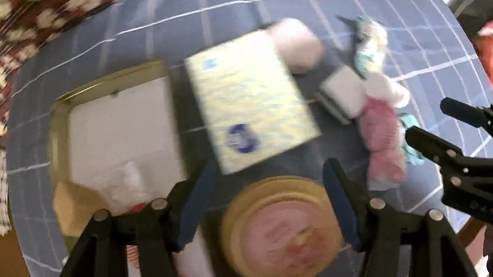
> Suppose a camera move to centre the pink cloth located at (x=382, y=141) is too small. Which side of centre will the pink cloth located at (x=382, y=141) still be on, left or right?
A: right
B: left
A
> If the tissue pack got shoved away from the white block located at (x=344, y=96), would it move to the right from the camera's view?
A: no
B: yes
A
> Suppose a toss meant for the white block located at (x=344, y=96) hit the tissue pack instead. Did it go wide to the right or left of the target, as seen by the camera?
A: left
B: right
A
> Which half of the picture (right or left) would you mask so that the part of the pink cloth located at (x=382, y=141) stays visible?
A: right
B: left
B
